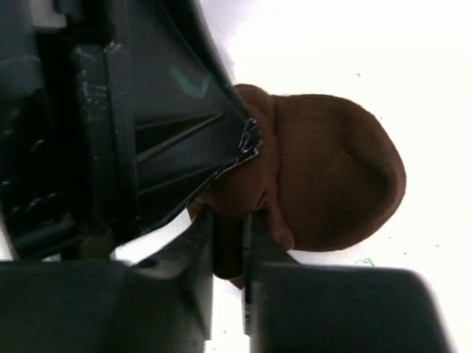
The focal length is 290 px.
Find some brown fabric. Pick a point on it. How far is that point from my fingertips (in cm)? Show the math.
Where the fingertips would meet: at (231, 211), depth ~ 14.9 cm
Brown fabric: at (326, 176), depth ~ 14.7 cm
Forward = object depth - fingertip depth = 14.7 - 14.9 = -0.2 cm
Right of the fingertips ~ 4.8 cm
Down from the fingertips ~ -1.8 cm
Straight-line distance = sqrt(forward**2 + right**2 + down**2) = sqrt((-0.2)**2 + 4.8**2 + (-1.8)**2) = 5.1 cm
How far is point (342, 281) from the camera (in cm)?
3.2
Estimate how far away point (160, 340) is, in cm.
5.0
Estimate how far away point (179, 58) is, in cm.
7.7
